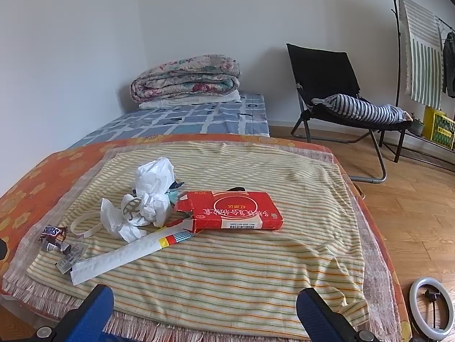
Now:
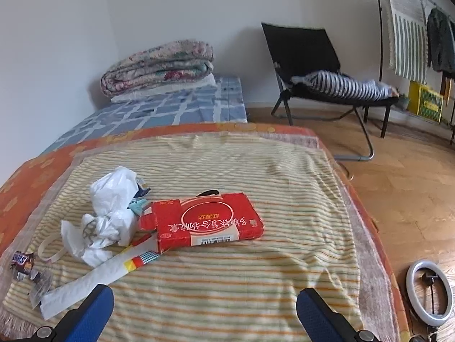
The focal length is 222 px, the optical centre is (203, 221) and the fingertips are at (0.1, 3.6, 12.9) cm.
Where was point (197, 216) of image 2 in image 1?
[227, 205]
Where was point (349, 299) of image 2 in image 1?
[354, 285]
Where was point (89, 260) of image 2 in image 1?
[124, 235]
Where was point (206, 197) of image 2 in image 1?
[234, 192]
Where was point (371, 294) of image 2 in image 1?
[374, 284]
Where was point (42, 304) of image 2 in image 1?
[73, 270]
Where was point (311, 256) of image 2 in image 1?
[322, 246]
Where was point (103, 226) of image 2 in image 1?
[148, 202]
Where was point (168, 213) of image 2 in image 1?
[201, 200]
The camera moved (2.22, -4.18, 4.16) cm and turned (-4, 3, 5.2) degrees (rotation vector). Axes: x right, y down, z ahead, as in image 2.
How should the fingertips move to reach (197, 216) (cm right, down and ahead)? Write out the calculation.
Match in image 1: (227, 205)
Lens distortion: small
Corrected for the turn = (227, 205) rotated by (4, -3, -5.2) degrees = (213, 188)
Shift in y = 188 − 216 = -28 px
Pixels from centre = 188 − 221 = -33 px
Depth = (focal length × move down − pixels from centre × move ahead) ÷ shift = (222 × (-4.18) − (-33) × 4.16) ÷ (-28) = (-927.96 − (-137.28)) ÷ (-28) = -790.68 ÷ (-28) = 28.2 cm
Right of the camera = (x − centre x) × depth ÷ focal length = (197 − 203) × 28.2 ÷ 222 = -0.8 cm
Down from the camera = (y − centre y) × depth ÷ focal length = (216 − 221) × 28.2 ÷ 222 = -0.6 cm
From the fingertips = (right, down, depth) − fingertips = (-0.8, -0.6, 28.2) − (0.1, 3.6, 12.9) = (-0.9, -4.2, 15.3) cm
Between the fingers? no
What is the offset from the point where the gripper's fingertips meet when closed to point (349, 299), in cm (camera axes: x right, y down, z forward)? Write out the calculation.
Match in image 1: (354, 285)
Lens distortion: too large to triangulate
Estimated depth ≈ 20.1 cm
Right of the camera ≈ 16.6 cm
Down from the camera ≈ 8.9 cm
From the fingertips = (right, down, depth) − fingertips = (16.6, 8.9, 20.1) − (0.1, 3.6, 12.9) = (16.5, 5.3, 7.2) cm
Between the fingers? no
